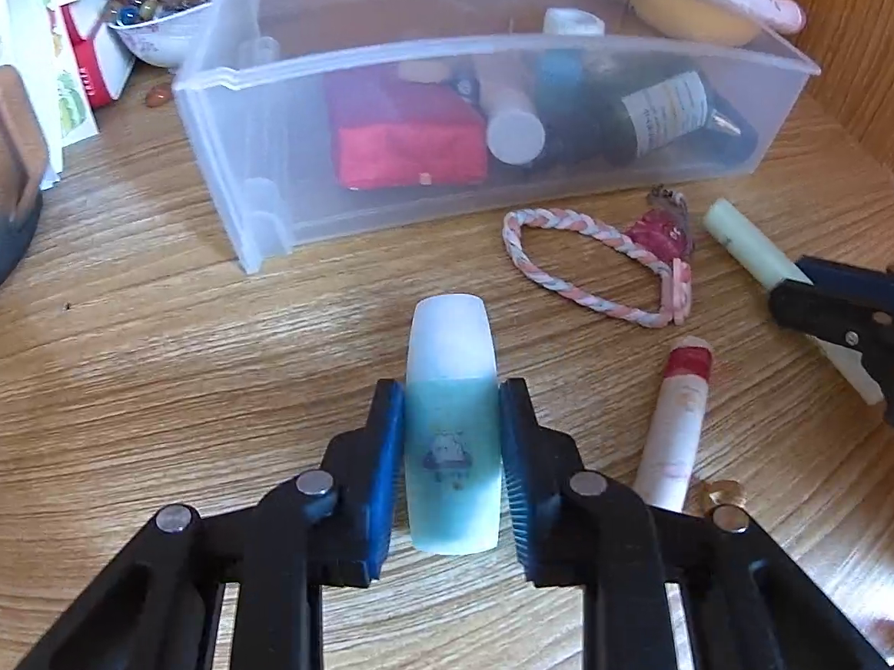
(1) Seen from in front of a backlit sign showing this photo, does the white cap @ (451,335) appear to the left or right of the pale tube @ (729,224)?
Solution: Left.
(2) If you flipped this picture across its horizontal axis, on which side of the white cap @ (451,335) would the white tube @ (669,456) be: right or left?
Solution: Right.
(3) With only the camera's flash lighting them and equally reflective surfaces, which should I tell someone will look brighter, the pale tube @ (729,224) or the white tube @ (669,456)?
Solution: The white tube.
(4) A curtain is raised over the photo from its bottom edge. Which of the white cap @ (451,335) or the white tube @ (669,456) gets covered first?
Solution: The white tube.
